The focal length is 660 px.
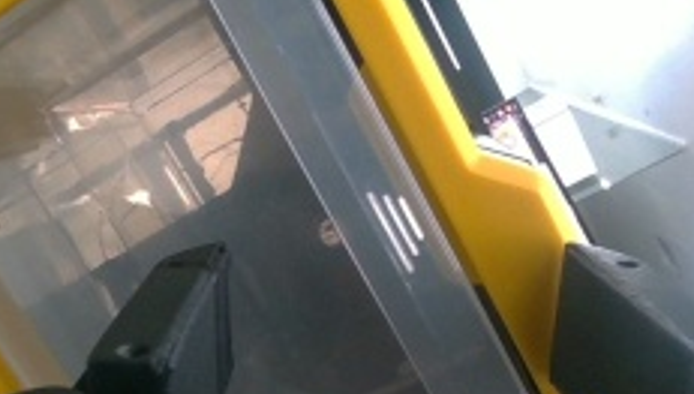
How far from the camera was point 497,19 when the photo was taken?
10.478 feet

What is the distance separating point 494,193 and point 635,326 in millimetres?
33

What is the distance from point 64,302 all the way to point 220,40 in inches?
2.07

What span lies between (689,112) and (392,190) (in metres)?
3.505

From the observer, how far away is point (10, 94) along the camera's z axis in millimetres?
112

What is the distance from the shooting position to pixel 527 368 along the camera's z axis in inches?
3.91

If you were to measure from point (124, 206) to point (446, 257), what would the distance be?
0.048 meters

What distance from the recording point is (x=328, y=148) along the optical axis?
0.098 meters

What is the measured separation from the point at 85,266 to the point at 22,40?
0.135ft

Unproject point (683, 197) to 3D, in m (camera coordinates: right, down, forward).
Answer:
(1.672, 0.005, 3.279)

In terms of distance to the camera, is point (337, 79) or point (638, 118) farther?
point (638, 118)

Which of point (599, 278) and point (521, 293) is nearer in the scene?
point (599, 278)

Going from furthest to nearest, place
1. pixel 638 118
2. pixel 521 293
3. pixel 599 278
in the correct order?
1. pixel 638 118
2. pixel 521 293
3. pixel 599 278

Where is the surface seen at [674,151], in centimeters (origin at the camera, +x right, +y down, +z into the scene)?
(162.4, -21.8, 329.5)

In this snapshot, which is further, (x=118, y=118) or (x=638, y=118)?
(x=638, y=118)

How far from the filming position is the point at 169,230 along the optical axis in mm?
94

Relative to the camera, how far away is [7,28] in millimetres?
111

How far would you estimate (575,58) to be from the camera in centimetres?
322.2

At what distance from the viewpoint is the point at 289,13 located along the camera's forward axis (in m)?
0.097

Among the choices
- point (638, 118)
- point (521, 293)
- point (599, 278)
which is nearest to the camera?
point (599, 278)

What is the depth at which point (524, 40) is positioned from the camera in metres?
3.288

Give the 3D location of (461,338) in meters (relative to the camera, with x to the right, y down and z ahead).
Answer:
(0.018, 0.022, 0.101)

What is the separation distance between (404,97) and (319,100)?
0.043 feet
